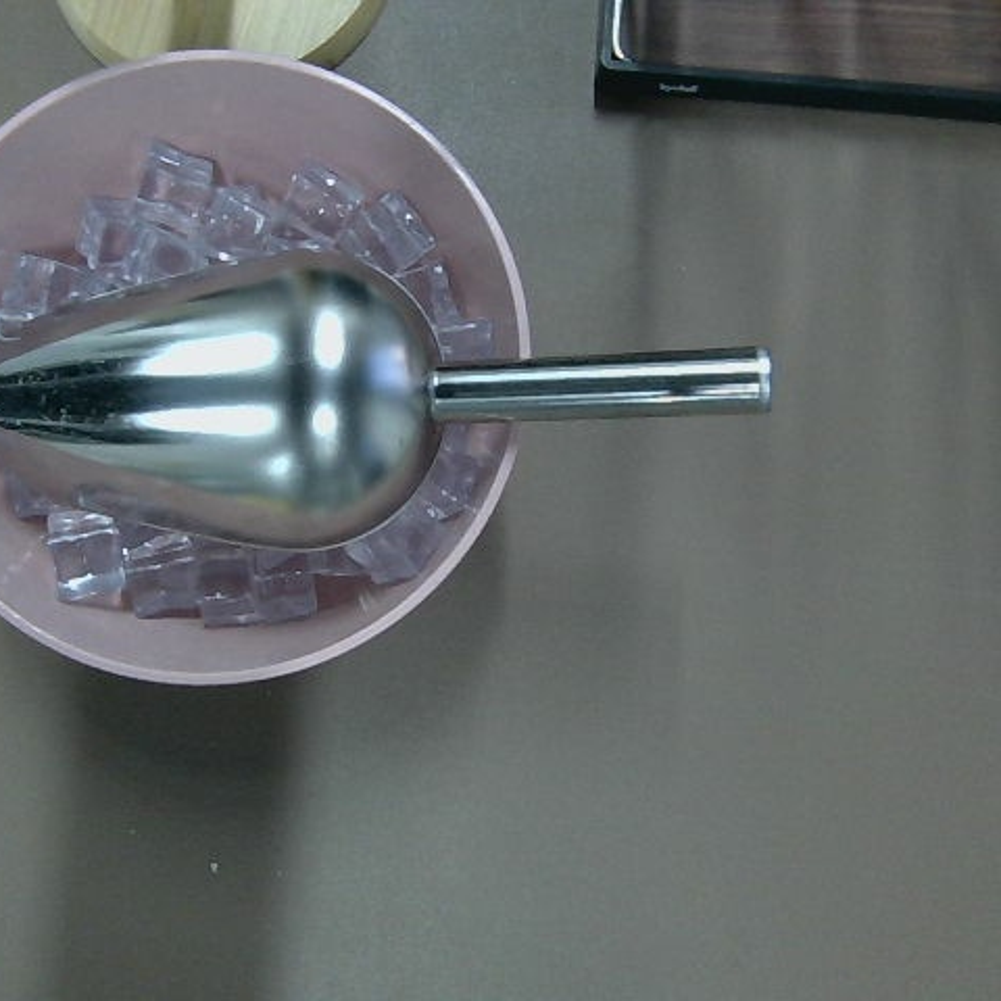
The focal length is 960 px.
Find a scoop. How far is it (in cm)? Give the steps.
Pixel: (263, 401)
Edge pixels: (338, 254), (398, 508)
Size in pixels = sqrt((398 - 338)**2 + (508 - 254)**2) = 261 px
Actual size ~ 7.9 cm
Depth = focal length * actual size / size in pixels = 960 * 7.9 / 261 = 29.1 cm
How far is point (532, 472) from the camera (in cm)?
38.6
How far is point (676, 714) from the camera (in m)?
0.38
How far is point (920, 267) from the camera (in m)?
0.39
